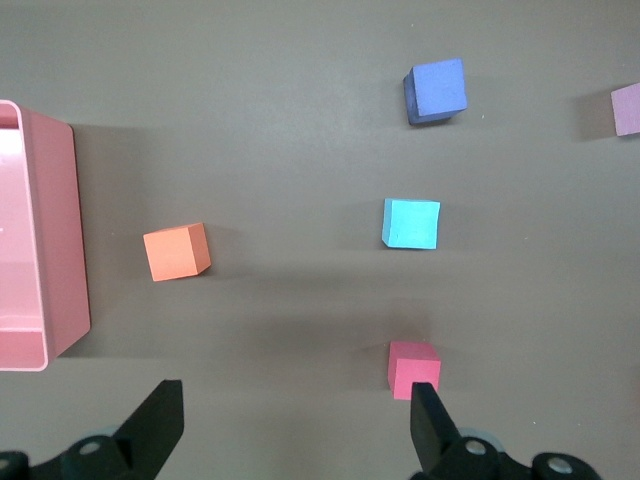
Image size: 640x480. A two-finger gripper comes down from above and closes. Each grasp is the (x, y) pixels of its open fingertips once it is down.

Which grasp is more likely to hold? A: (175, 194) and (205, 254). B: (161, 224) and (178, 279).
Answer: B

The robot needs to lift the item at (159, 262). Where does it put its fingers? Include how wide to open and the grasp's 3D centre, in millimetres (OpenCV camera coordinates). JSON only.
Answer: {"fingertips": [[172, 281], [186, 219]], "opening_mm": 89, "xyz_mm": [-194, 9, 522]}

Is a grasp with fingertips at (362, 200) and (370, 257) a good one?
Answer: No

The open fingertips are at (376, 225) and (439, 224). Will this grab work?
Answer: Yes

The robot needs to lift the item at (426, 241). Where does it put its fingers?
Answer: [[377, 221], [439, 223]]

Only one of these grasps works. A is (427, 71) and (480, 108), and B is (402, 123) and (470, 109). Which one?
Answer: B

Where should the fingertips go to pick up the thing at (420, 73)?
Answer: [[400, 107], [466, 78]]

